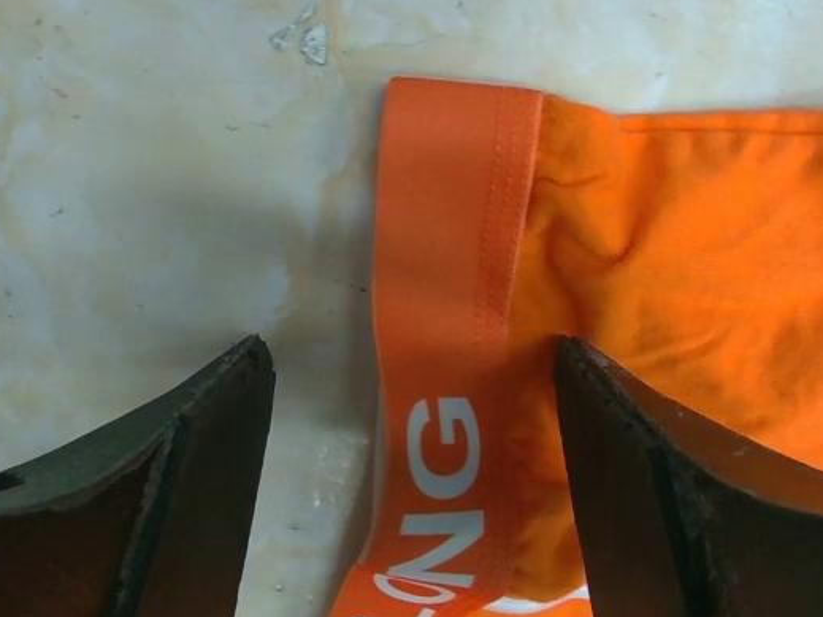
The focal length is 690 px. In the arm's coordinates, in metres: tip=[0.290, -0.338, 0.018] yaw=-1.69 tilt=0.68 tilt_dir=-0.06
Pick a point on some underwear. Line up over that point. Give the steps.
Underwear: at (809, 262)
Going straight down, the gripper lands at: (412, 354)
Error right in the picture: about 0.082 m
Error up in the picture: about 0.022 m
Picture right, in the arm's axes = (cos(yaw), sin(yaw)) = (cos(-1.69), sin(-1.69)) = (-0.119, -0.993)
Picture up, in the arm's axes = (-sin(yaw), cos(yaw)) = (0.993, -0.119)
Move = error right * picture right + error up * picture up = 0.082 * (-0.119, -0.993) + 0.022 * (0.993, -0.119) = (0.012, -0.084) m
Goal = tip + move = (0.290, -0.338) + (0.012, -0.084) = (0.302, -0.422) m
Length of the move = sqrt(0.012^2 + (-0.084)^2) = 0.085 m
Lined up to begin with (within 0.02 m)? 0.085 >= 0.02, so no
